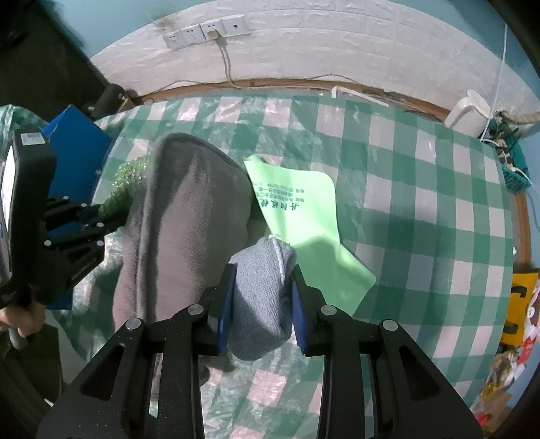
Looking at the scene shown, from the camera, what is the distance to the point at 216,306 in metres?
0.078

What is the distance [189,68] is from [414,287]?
3.234 ft

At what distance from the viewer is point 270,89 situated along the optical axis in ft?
2.336

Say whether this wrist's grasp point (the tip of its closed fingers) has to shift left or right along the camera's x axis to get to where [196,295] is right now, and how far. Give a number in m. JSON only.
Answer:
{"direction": "left", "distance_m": 0.044}

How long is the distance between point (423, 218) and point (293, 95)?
192 mm

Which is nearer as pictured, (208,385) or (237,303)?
(237,303)

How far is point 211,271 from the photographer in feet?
0.455

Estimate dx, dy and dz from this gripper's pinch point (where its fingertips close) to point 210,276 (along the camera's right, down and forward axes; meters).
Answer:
(-0.036, 0.003, 0.008)

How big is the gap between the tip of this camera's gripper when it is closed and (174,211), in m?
0.073

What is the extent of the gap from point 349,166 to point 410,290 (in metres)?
0.138

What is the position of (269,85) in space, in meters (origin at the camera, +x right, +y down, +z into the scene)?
(0.035, -0.533, 0.716)

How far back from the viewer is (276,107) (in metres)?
0.209

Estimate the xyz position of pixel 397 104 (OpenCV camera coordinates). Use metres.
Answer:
(0.533, -0.447, 0.592)

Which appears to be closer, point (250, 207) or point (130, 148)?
point (250, 207)

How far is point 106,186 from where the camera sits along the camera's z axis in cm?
22.7

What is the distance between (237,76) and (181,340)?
90.2 centimetres

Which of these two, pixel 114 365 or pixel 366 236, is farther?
pixel 366 236

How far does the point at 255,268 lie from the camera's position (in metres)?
0.106

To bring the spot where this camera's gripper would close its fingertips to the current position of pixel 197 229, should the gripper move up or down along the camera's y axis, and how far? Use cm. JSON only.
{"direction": "up", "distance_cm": 2.9}

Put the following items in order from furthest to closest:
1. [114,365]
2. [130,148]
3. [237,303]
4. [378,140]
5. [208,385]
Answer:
[130,148], [378,140], [208,385], [237,303], [114,365]

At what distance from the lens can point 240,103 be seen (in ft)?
0.717

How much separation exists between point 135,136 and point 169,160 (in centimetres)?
18.7

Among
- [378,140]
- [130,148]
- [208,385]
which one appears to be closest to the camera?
[208,385]

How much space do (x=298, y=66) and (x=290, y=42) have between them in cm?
10.9

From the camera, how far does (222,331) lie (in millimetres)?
68

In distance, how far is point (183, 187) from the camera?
13.5 centimetres

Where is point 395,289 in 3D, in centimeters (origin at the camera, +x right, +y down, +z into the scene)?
(12.6, 6.6, 15.8)
